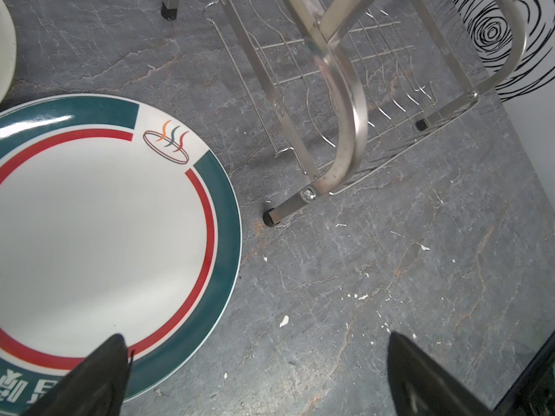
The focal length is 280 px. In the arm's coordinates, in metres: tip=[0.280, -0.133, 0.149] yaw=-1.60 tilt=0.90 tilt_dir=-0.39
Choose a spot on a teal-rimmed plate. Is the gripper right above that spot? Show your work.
Teal-rimmed plate: at (80, 236)
Going straight down, the gripper lands at: (184, 321)
Error right in the image ≈ -0.078 m
Error up in the image ≈ 0.056 m
Image right, in the arm's axes = (cos(yaw), sin(yaw)) = (cos(-1.60), sin(-1.60)) = (-0.029, -1.000)
Image up, in the arm's axes = (-sin(yaw), cos(yaw)) = (1.000, -0.029)
Move = error right × image right + error up × image up = -0.078 × (-0.029, -1.000) + 0.056 × (1.000, -0.029) = (0.058, 0.076) m
New position = tip + move = (0.280, -0.133) + (0.058, 0.076) = (0.338, -0.057) m
Length of the move = √(0.058² + 0.076²) = 0.096 m
Lined up (within 0.02 m)? 0.096 ≥ 0.02, so no
